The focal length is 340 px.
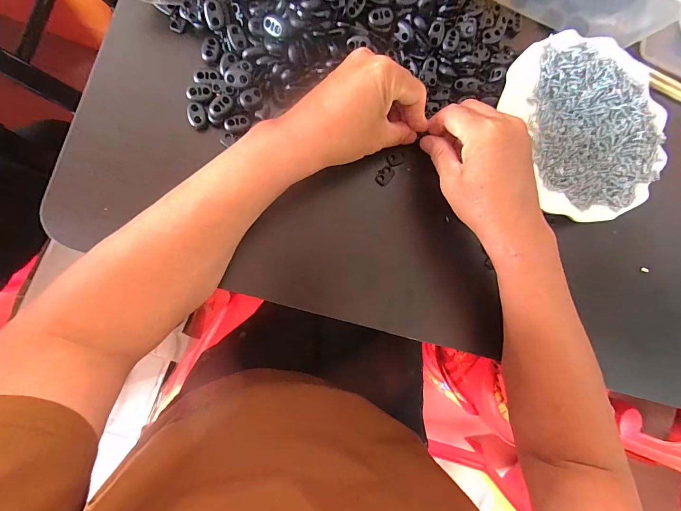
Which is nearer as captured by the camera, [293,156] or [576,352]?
[293,156]

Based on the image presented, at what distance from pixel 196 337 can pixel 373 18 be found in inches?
20.36

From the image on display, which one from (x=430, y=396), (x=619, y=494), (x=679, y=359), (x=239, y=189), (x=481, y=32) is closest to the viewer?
(x=239, y=189)

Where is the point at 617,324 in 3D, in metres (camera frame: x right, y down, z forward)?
(0.331, 0.082, 0.407)

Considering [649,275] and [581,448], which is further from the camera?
[649,275]

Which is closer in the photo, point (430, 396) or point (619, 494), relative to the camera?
point (619, 494)

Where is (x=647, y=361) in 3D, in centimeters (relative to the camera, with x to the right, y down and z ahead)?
(35.0, 12.1, 38.8)

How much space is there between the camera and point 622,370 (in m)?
0.40

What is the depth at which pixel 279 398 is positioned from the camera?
1.054 feet

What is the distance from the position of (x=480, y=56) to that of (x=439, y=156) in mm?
122

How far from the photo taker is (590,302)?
427 millimetres

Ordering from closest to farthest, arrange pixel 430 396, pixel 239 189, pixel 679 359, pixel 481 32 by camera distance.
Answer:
pixel 239 189, pixel 481 32, pixel 679 359, pixel 430 396

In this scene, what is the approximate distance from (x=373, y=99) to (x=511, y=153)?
0.352 ft

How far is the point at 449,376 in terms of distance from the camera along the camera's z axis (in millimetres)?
904

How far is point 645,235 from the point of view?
393mm

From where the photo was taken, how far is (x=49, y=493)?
16.1 centimetres

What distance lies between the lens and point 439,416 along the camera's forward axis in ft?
3.87

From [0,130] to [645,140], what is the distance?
623 millimetres

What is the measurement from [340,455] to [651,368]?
363 millimetres

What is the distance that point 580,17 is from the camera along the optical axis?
363mm

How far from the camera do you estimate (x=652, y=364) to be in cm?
38.5

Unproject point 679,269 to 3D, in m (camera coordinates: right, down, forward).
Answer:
(0.373, 0.015, 0.375)

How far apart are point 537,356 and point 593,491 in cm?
9.7
